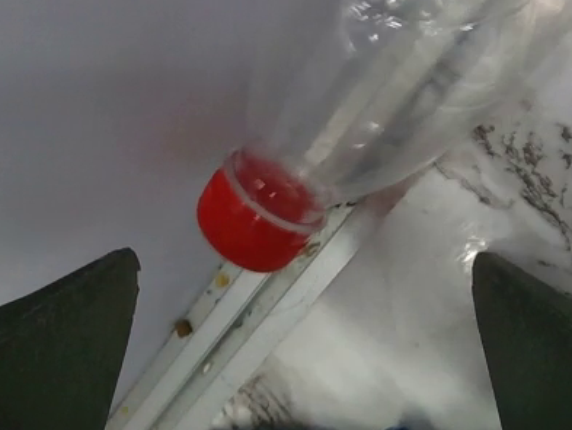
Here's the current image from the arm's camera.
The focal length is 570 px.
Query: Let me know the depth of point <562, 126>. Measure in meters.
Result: It's about 0.133 meters away.
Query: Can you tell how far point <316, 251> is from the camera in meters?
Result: Looks like 0.181 meters.
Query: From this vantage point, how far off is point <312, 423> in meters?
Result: 0.192 meters, roughly.
